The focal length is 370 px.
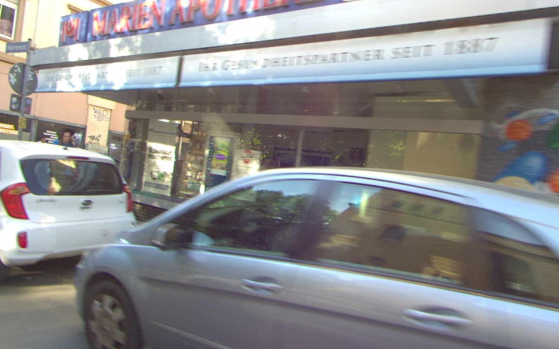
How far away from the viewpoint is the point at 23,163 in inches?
161

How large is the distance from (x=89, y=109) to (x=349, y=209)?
908 inches

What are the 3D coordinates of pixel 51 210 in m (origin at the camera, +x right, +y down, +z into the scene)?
(-2.45, 0.38, 4.16)

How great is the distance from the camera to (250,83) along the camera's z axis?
4.72 metres

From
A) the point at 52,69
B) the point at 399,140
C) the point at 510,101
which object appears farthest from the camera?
the point at 52,69

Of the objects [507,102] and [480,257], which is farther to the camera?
[507,102]

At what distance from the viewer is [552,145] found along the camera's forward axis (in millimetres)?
4108

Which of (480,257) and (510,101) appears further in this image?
(510,101)

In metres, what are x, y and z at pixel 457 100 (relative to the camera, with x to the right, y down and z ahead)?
(2.27, -0.91, 4.55)

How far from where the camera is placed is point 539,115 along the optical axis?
4.20 meters

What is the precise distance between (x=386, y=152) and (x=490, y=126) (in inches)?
69.5

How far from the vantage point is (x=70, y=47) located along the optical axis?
24.3 feet

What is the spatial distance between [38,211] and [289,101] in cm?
515

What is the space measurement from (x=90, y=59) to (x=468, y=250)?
6898 millimetres

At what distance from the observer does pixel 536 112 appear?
166 inches

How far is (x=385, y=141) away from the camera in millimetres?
5998

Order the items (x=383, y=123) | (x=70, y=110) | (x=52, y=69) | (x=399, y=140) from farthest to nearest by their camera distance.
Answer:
(x=70, y=110) → (x=52, y=69) → (x=399, y=140) → (x=383, y=123)

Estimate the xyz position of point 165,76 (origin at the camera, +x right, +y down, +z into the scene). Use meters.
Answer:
(-1.71, -1.42, 5.73)

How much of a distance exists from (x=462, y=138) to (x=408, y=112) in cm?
94

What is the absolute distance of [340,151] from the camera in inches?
441

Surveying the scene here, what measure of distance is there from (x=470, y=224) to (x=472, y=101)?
10.3 feet

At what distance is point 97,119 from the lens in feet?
73.4

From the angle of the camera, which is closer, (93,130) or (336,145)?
(336,145)
